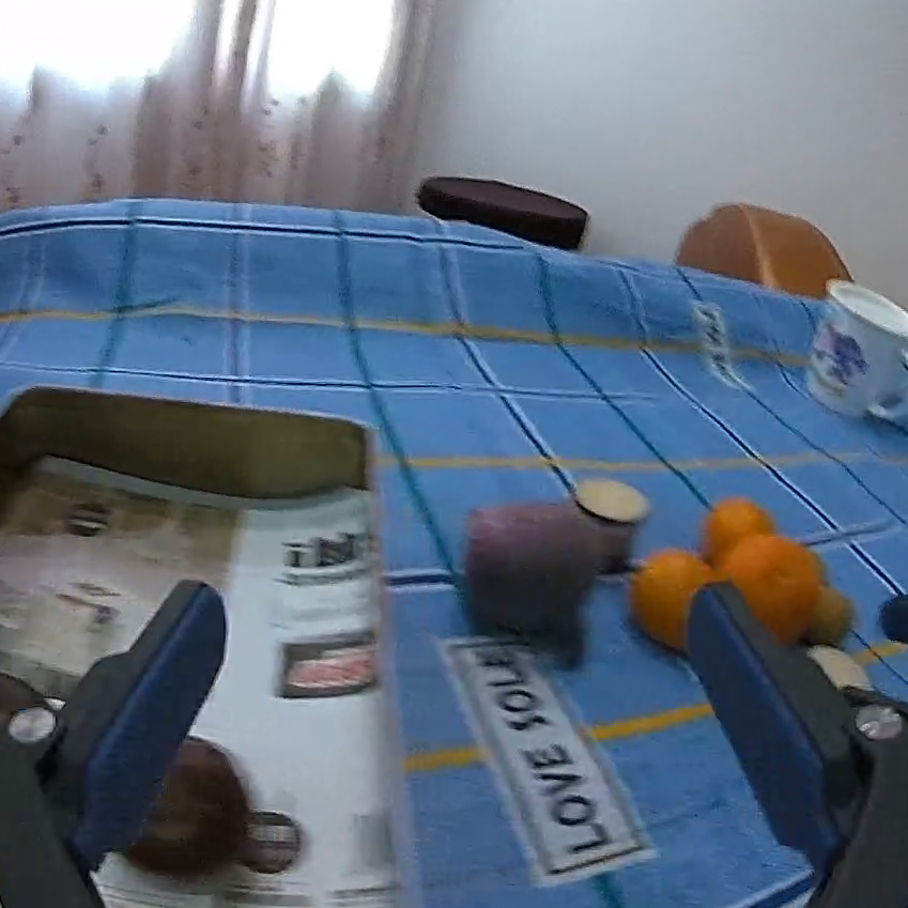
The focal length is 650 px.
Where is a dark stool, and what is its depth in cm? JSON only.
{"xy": [527, 214], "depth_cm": 208.7}
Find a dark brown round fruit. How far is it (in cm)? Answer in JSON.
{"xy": [195, 828], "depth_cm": 11.8}
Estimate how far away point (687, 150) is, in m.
2.33
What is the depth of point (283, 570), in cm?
23.0
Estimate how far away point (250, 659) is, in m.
0.19
